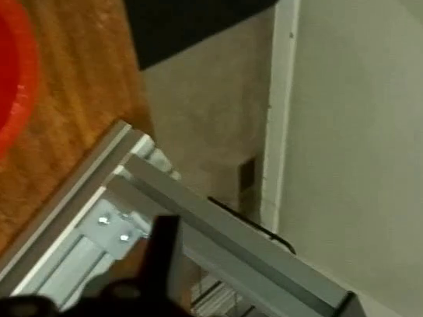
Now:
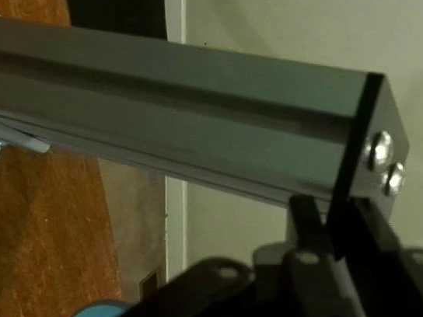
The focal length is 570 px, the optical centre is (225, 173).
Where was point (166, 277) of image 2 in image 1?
[265, 162]
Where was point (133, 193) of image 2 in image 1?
[238, 86]
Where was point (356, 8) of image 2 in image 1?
out of view
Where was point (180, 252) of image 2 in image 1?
[279, 141]
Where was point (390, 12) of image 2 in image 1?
out of view
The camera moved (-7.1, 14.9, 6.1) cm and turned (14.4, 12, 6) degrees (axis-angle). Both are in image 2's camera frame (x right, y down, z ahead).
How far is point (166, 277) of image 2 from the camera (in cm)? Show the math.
Same point in image 1: (265, 162)
Lens distortion: small
With the camera's turn undone = (265, 162) rotated by (-14.4, -12, -6) degrees = (150, 311)
Parallax in y = 311 - 277 = 34 px
Pixels from centre = 311 - 173 = 138 px
Depth = (focal length * move down - pixels from centre * move ahead) / parallax = (570 * 14.9 - 138 * 6.1) / 34 = (8493 - 841.8) / 34 = 7651.2 / 34 = 225.0 cm
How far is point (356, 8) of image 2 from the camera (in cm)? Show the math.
Same point in image 1: out of view, so can't triangulate
Depth ≈ 150.8 cm
